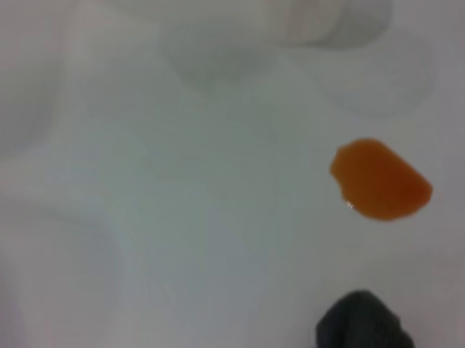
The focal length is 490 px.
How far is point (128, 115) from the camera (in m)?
0.294
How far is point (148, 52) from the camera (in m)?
0.316
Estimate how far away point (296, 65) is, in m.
0.302
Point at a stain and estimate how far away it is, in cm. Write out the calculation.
Location: (381, 186)
Edges: (338, 151), (413, 213)
Span in the image = sqrt((413 - 338)^2 + (213 - 151)^2) = 97 px
Real span: about 5.1 cm
Depth = focal length * real span / span in the image = 490 * 5.1 / 97 = 25.8 cm
